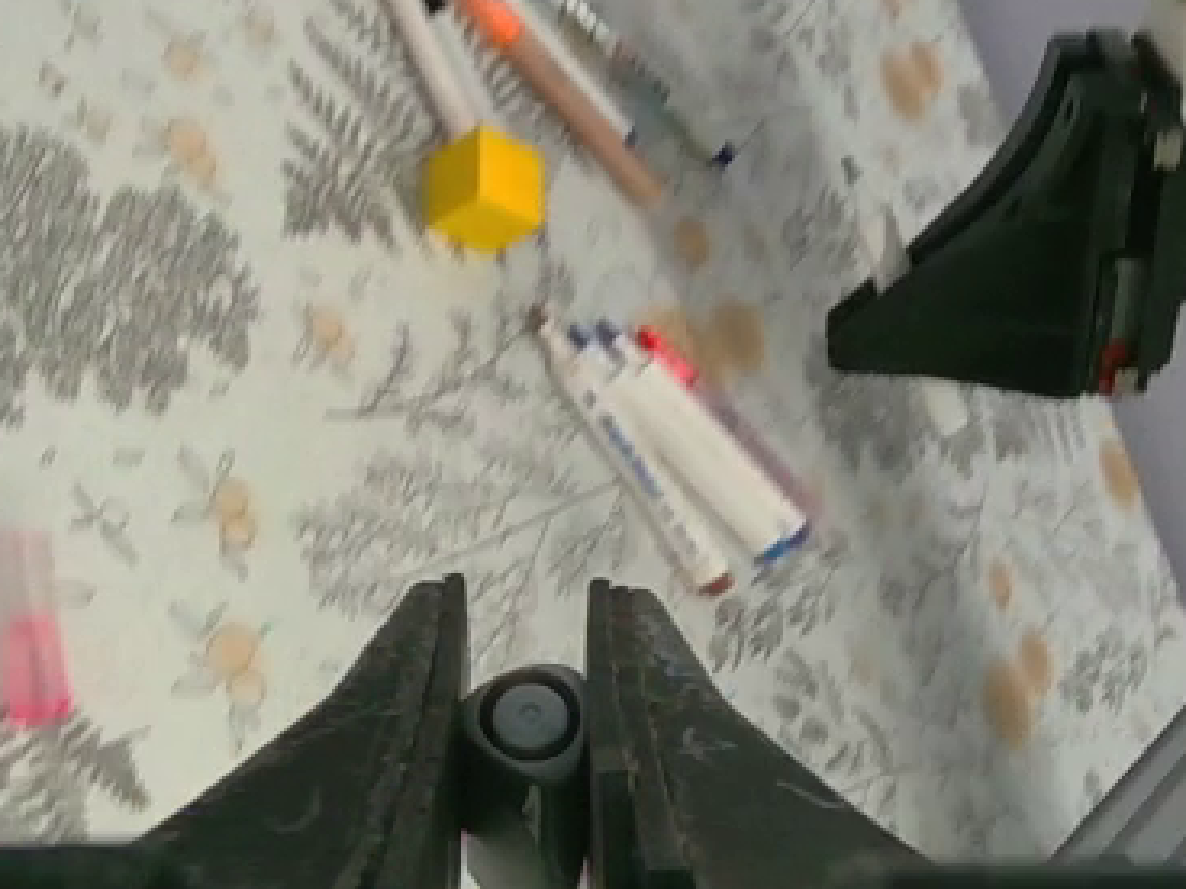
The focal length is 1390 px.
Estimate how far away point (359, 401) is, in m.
0.375
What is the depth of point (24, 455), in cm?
30.2
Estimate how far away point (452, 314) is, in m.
0.412
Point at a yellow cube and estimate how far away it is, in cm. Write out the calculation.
Location: (485, 178)
Edge pixels: (485, 127), (485, 252)
Size in the image = 252 − 127 = 125 px
Real size ≈ 3.7 cm
Depth = focal length × real size / size in the image = 1390 × 3.7 / 125 = 41.1 cm
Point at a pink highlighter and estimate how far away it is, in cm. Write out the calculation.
Location: (30, 684)
Edge pixels: (10, 527), (35, 722)
Size in the image = √((35 − 10)² + (722 − 527)²) = 197 px
Real size ≈ 4.0 cm
Depth = focal length × real size / size in the image = 1390 × 4.0 / 197 = 28.2 cm
